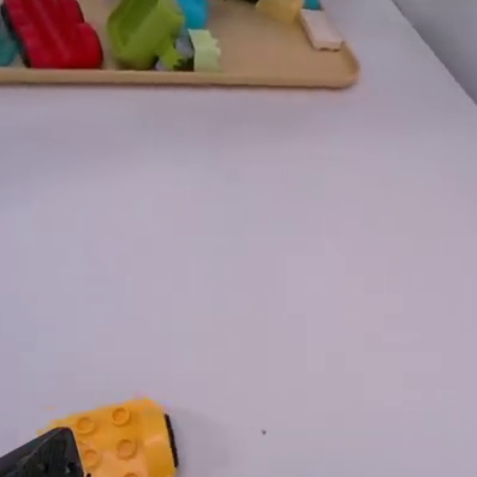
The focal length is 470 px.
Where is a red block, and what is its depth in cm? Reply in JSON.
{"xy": [51, 31], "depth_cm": 38.6}
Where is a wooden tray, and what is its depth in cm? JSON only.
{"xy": [264, 52], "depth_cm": 48.8}
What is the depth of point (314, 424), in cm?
26.8
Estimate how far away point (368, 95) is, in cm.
48.9
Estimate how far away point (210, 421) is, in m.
0.256
